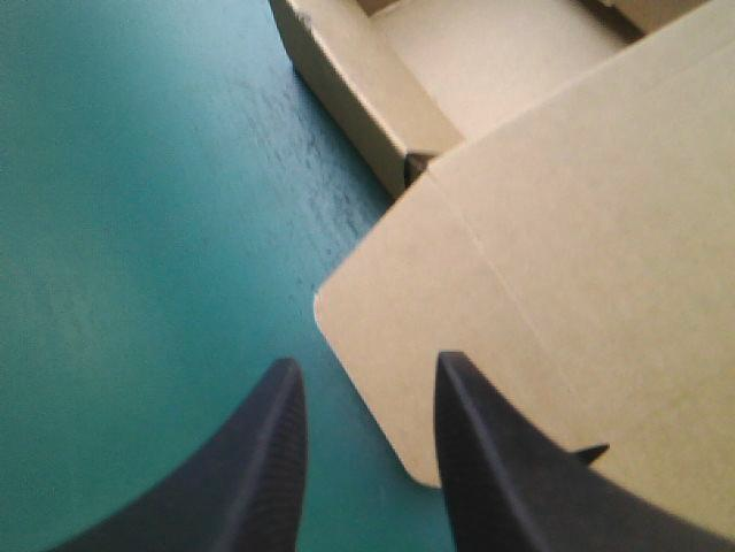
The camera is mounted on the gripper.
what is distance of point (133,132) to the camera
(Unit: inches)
approx. 17.9 inches
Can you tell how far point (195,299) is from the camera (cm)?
approx. 39.5 centimeters
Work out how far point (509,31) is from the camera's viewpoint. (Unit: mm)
approx. 457 millimeters
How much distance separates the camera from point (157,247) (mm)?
approx. 413 millimeters
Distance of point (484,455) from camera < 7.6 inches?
yes
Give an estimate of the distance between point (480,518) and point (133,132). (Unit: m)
approx. 0.440 meters
